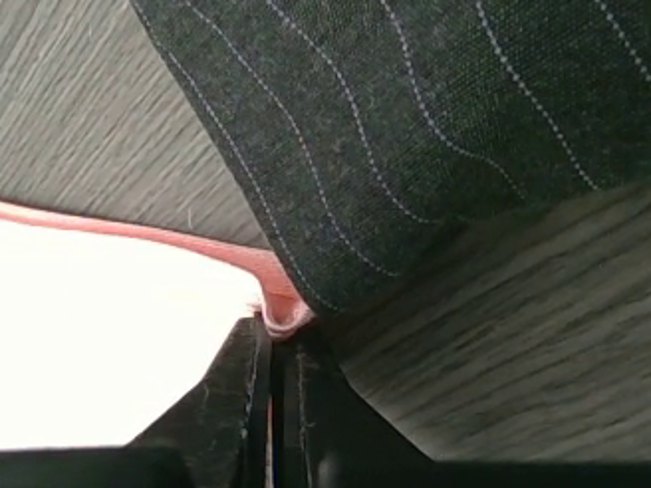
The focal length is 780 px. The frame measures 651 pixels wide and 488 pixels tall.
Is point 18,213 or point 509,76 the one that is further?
point 18,213

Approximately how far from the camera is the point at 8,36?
0.635 ft

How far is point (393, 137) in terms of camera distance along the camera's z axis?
105mm

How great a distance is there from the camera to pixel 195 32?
11.8cm

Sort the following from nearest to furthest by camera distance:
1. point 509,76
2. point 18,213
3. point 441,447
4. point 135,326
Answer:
point 509,76, point 441,447, point 135,326, point 18,213

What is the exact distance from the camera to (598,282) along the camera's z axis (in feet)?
0.379

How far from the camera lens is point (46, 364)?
20.9 cm

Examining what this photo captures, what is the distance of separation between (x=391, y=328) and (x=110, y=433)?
0.097 meters

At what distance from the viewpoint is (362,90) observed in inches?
4.19

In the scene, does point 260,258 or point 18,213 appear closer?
point 260,258

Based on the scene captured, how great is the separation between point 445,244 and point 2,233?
13.5 cm

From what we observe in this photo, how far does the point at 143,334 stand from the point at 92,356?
23mm

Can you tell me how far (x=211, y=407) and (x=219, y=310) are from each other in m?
0.067

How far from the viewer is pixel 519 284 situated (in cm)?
12.3

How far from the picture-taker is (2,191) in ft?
0.687

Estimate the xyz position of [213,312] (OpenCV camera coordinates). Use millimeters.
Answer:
(-24, 15, 166)

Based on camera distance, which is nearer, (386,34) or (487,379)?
(386,34)

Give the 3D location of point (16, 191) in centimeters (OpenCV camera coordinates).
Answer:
(-8.3, -1.4, 20.5)

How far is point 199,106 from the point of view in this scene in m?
0.127

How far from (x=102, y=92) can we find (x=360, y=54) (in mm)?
91

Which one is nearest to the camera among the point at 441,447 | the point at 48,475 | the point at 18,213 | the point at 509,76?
the point at 48,475

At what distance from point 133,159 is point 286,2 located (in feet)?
0.257

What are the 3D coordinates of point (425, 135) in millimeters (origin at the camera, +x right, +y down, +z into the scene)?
(13, -14, 102)
